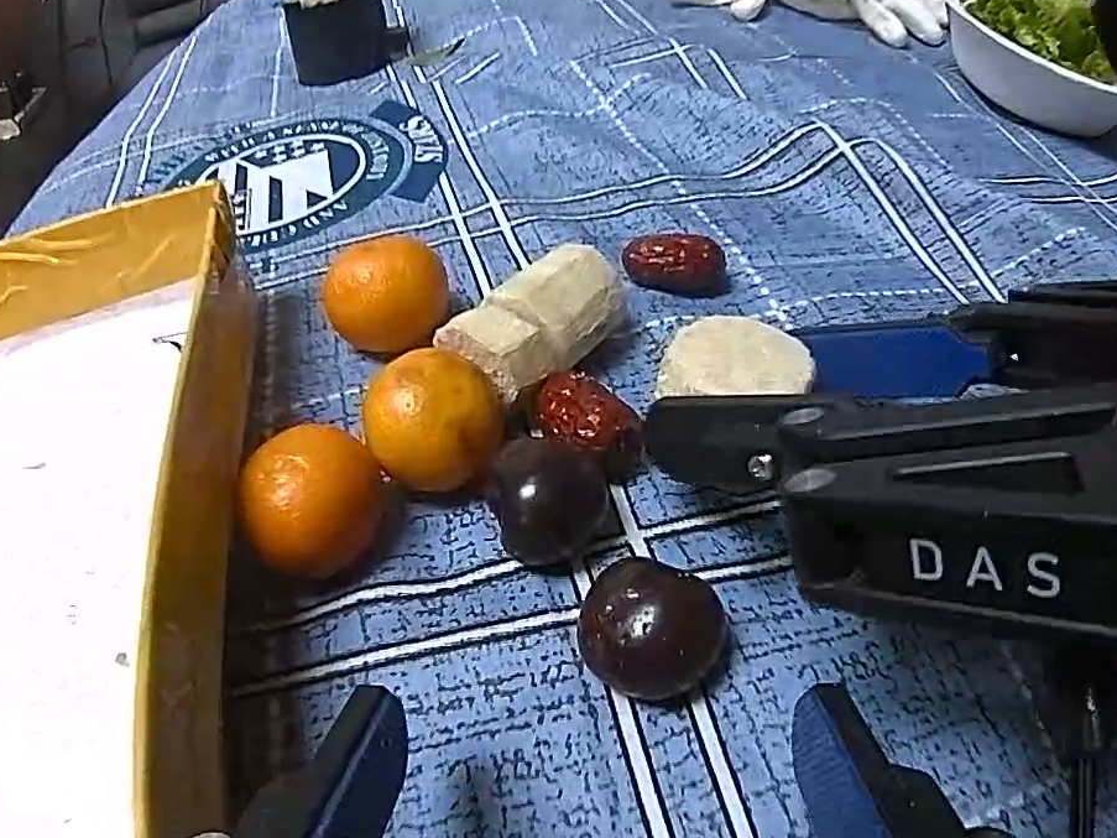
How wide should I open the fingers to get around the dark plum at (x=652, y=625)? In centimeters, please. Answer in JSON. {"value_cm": 2.8}
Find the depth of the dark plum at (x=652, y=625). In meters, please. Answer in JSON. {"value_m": 0.137}
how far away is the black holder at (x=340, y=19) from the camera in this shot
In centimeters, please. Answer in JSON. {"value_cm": 33.9}
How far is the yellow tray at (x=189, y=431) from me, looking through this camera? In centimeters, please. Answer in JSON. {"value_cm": 13.8}
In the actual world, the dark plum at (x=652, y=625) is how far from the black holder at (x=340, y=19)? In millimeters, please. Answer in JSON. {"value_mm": 380}
